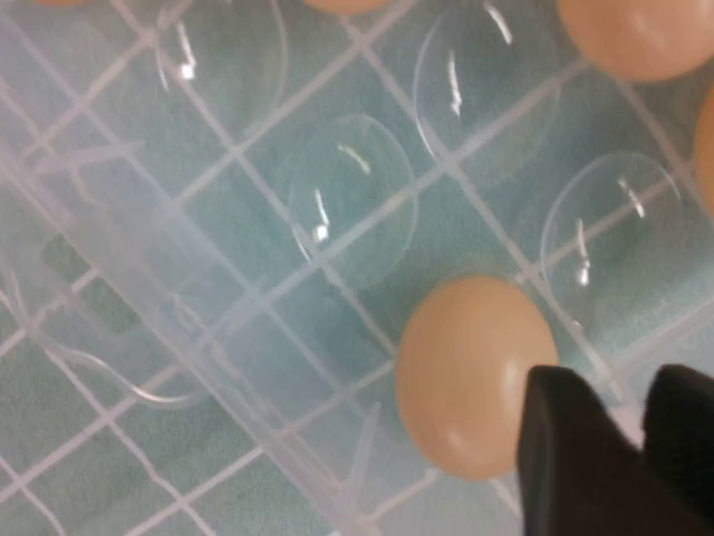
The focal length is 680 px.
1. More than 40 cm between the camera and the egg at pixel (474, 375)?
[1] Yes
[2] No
2
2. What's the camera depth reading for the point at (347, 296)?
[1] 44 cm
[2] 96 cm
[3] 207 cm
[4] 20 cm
4
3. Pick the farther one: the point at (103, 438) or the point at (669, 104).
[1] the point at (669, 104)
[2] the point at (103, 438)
2
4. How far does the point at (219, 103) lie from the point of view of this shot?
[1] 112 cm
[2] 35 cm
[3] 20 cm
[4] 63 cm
3
